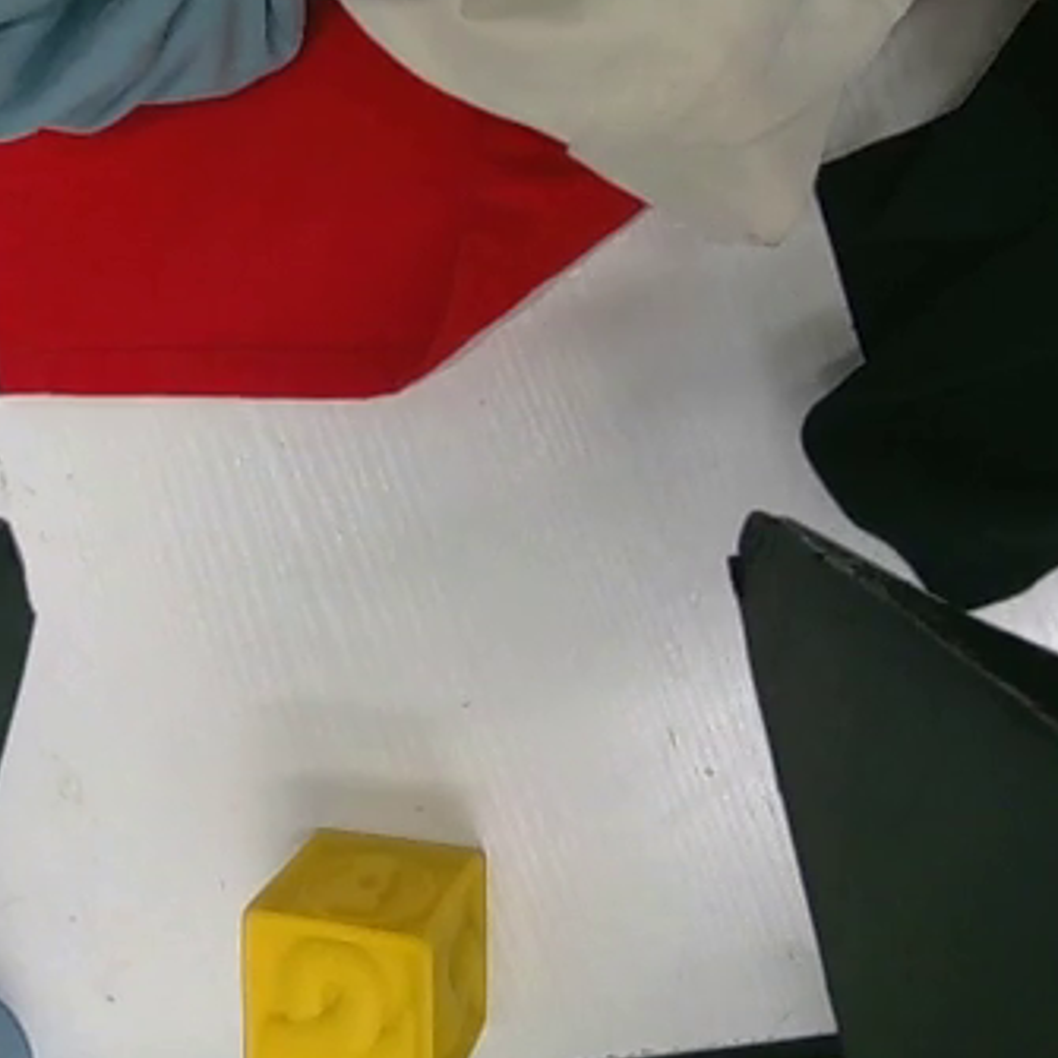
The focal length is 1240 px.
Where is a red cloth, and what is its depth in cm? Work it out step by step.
Pixel: (311, 235)
Edge pixels: (234, 96), (359, 396)
Apparent size = sqrt((359 - 234)**2 + (396 - 96)**2) = 325 px
Physical size ~ 9.3 cm
Depth = focal length * physical size / apparent size = 1240 * 9.3 / 325 = 35.5 cm
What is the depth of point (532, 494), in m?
0.339
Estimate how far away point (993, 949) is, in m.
0.087
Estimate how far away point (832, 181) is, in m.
0.302
